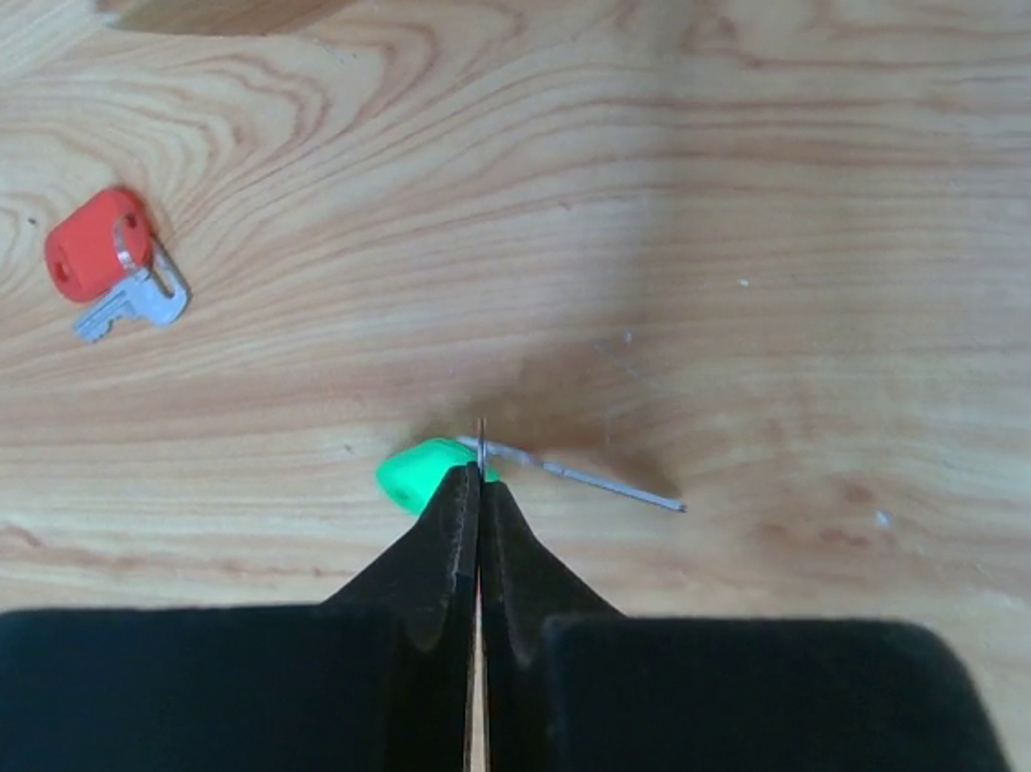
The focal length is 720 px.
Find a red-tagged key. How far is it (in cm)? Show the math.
Pixel: (99, 245)
Opposite edges: (77, 210), (121, 280)
Span in pixels = sqrt((121 - 77)^2 + (280 - 210)^2) = 83 px
Physical span ≈ 2.2 cm
Distance from the camera = focal length * physical span / span in pixels = 720 * 2.2 / 83 = 19.1 cm
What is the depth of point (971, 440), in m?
0.131
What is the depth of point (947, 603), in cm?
14.5
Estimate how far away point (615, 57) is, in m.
0.129
